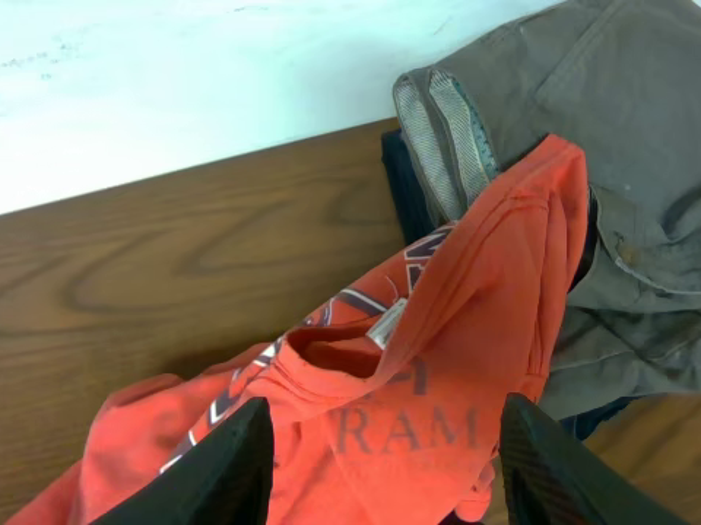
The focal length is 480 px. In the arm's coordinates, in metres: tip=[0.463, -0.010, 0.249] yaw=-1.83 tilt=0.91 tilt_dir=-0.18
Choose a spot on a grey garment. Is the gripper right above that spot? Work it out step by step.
Grey garment: pixel (622, 75)
Where the gripper would land: (422, 485)
Offset right in the image ≈ 0.144 m
Offset up in the image ≈ 0.241 m
Image right, in the arm's axes = (cos(yaw), sin(yaw)) = (cos(-1.83), sin(-1.83)) = (-0.256, -0.967)
Image up, in the arm's axes = (-sin(yaw), cos(yaw)) = (0.967, -0.256)
Move = offset right × image right + offset up × image up = 0.144 × (-0.256, -0.967) + 0.241 × (0.967, -0.256) = (0.196, -0.201) m
Goal = tip + move = (0.463, -0.010) + (0.196, -0.201) = (0.659, -0.211) m
Length of the move = √(0.196² + (-0.201)²) = 0.281 m
Lined up (within 0.02 m)? 0.281 ≥ 0.02, so no
